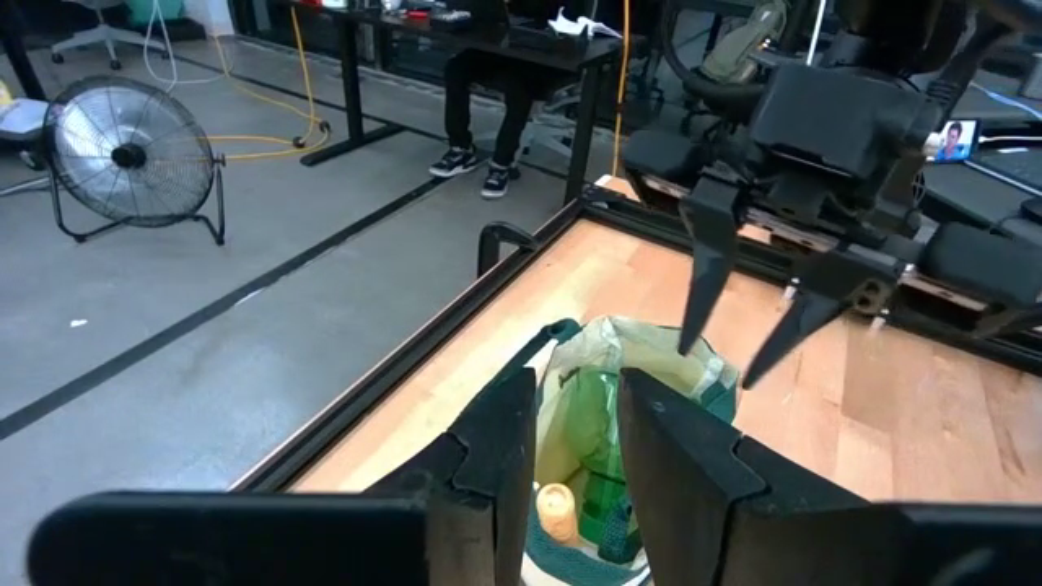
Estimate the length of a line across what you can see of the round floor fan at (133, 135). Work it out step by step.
Actual size ≈ 53.8 cm
Opposite edges: (132, 225), (135, 81)
Size in pixels = √((135 − 132)² + (225 − 81)²) = 144 px
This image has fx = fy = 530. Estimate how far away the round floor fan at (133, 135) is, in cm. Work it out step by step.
Distance from the camera = focal length × actual size / size in pixels = 530 × 53.8 / 144 = 198.0 cm
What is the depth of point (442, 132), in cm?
339.7
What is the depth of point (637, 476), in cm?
9.0
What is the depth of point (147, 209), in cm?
205.5
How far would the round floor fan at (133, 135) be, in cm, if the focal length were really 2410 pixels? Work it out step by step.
Distance from the camera = focal length × actual size / size in pixels = 2410 × 53.8 / 144 = 900.4 cm
